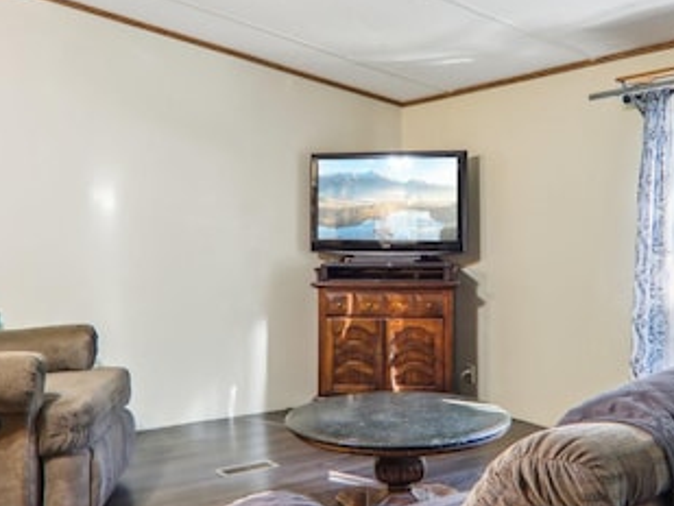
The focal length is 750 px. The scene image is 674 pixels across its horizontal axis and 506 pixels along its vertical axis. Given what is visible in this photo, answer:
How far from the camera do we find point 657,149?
3.78 m

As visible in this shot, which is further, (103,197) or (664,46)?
(103,197)

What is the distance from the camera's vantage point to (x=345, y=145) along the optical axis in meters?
5.54

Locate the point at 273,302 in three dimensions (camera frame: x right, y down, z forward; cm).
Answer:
(-42, 33, 526)

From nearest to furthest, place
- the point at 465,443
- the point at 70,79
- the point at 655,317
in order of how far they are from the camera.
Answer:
the point at 465,443, the point at 655,317, the point at 70,79

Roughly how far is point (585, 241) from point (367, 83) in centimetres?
200

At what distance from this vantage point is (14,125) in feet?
14.4

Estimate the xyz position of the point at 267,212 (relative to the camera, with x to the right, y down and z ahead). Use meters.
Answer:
(-0.47, -0.28, 5.21)

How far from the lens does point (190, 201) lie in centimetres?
491

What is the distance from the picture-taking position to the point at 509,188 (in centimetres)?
486

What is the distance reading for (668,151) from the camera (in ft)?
12.3

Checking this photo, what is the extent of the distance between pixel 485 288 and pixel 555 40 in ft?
5.77

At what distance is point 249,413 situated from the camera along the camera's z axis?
5125 millimetres

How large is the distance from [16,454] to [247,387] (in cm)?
227

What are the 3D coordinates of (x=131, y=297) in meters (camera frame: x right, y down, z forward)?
(-1.23, 0.27, 4.71)

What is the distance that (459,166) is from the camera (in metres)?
4.88

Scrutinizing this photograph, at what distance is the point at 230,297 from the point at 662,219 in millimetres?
2762

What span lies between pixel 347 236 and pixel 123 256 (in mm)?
1435

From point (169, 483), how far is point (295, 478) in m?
0.59

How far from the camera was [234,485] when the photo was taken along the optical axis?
3628 mm

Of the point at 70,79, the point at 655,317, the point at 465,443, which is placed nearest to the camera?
the point at 465,443

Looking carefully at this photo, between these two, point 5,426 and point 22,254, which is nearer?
point 5,426
